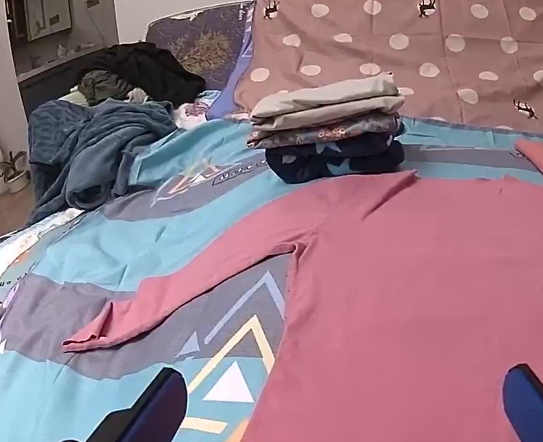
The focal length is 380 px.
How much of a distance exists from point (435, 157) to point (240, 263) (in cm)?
39.0

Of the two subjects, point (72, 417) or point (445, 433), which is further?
point (72, 417)

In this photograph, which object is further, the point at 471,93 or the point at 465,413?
the point at 471,93

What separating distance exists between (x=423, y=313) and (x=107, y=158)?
843 mm

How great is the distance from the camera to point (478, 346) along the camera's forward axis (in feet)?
0.89

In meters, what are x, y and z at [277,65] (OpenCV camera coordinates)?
(0.003, -0.551, 1.273)

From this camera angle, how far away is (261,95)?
1209 mm

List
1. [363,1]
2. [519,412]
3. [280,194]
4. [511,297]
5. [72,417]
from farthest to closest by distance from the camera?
1. [363,1]
2. [280,194]
3. [72,417]
4. [511,297]
5. [519,412]

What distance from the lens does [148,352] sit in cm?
42.5

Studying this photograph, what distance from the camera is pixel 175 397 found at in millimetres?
101

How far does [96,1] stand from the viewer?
9.752 ft

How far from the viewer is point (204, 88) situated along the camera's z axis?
133.4 cm

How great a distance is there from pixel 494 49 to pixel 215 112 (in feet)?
3.17

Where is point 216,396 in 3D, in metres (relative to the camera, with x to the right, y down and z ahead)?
(-0.051, 0.142, 0.290)

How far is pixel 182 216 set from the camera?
73.9 centimetres

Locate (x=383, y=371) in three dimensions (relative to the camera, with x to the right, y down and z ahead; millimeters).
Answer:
(86, 118, 273)

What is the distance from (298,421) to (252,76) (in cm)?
123.9

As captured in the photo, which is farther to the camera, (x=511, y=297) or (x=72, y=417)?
(x=72, y=417)

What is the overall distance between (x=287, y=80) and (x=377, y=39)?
1.153 feet

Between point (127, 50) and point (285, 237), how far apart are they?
3.872 feet

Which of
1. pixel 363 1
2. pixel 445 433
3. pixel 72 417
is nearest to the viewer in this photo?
pixel 445 433

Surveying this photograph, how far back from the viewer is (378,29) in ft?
3.93

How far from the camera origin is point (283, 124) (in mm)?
525
